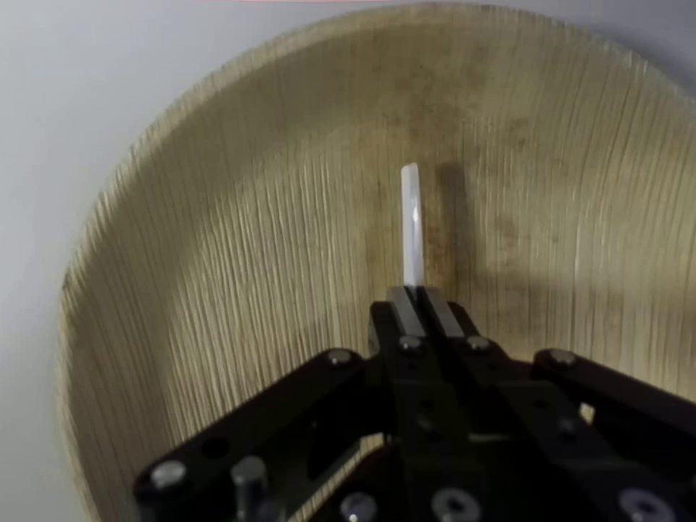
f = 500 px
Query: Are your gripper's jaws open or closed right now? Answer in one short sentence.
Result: Your gripper's jaws are closed.
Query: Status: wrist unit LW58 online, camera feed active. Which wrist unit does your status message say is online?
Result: Wrist unit LW58
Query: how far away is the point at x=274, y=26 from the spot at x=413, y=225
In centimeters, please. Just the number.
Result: 9.1
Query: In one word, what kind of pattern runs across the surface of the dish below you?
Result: Lines
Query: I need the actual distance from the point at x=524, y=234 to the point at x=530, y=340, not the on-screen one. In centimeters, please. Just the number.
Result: 4.0
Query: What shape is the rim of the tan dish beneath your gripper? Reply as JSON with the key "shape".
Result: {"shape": "round"}
